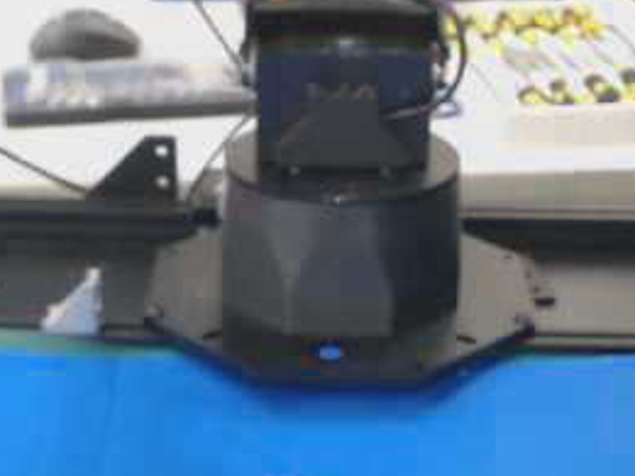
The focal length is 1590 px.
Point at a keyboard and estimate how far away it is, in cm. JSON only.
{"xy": [125, 93], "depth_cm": 118.7}
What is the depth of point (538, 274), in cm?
89.1
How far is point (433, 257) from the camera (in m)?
0.80
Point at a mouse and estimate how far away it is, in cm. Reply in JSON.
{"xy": [86, 32], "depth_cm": 128.4}
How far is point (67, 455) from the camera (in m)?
0.72
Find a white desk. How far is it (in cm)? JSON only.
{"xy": [25, 140], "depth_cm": 113.0}
